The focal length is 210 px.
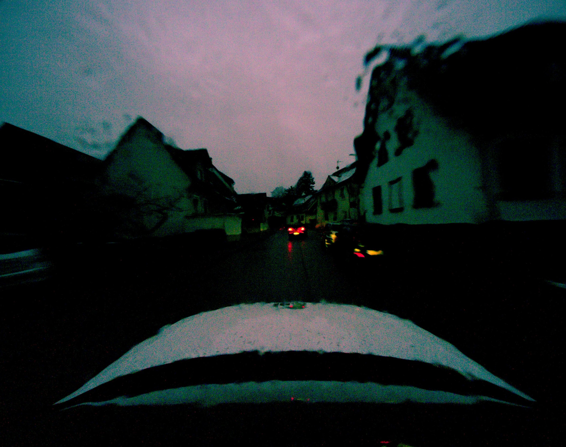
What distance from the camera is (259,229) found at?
32750 mm

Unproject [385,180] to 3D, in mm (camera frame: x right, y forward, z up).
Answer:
(5534, 11897, 2334)

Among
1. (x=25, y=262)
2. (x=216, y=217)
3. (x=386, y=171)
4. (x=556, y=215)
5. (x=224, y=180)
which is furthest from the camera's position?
(x=224, y=180)

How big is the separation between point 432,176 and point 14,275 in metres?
11.6

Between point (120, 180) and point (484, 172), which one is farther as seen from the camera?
point (120, 180)

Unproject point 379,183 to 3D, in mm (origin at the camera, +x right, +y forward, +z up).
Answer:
(5550, 12713, 2304)

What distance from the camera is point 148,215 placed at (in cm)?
1617

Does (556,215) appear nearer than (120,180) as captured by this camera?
Yes

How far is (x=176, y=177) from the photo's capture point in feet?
53.2

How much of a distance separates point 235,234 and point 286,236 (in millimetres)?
4808

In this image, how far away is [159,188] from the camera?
52.8ft

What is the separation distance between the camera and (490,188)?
20.1 ft

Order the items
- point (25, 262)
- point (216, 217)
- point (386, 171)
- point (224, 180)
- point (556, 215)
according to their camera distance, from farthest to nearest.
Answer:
point (224, 180)
point (216, 217)
point (386, 171)
point (556, 215)
point (25, 262)

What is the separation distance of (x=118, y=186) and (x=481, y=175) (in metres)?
21.1

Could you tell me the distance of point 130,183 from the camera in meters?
16.2

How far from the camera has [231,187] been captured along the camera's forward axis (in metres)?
34.1

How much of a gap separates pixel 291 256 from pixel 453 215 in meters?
6.23

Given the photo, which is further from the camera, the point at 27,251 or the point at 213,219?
the point at 213,219

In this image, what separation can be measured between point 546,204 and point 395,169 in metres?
5.47

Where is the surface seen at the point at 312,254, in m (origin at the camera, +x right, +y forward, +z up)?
(1.16, 9.79, -1.47)

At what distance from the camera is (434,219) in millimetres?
8014

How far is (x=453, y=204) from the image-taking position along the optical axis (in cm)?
706

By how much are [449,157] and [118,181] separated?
20.4 metres
